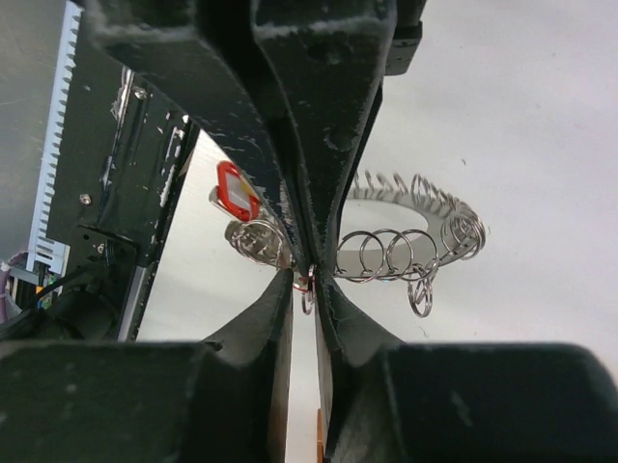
nearer the camera? the surface at (85, 121) or the surface at (340, 108)
Answer in a sentence. Answer: Weighing the surface at (85, 121) against the surface at (340, 108) for camera distance, the nearer is the surface at (340, 108).
Find which of the surface at (467, 424) and the surface at (66, 152) lies farther from the camera. Answer in a sentence. Answer: Of the pair the surface at (467, 424) and the surface at (66, 152), the one farther out is the surface at (66, 152).
Which has the larger distance to the camera, the surface at (110, 448) or the surface at (425, 88)? Answer in a sentence. Answer: Between the surface at (425, 88) and the surface at (110, 448), the one that lies farther from the camera is the surface at (425, 88).
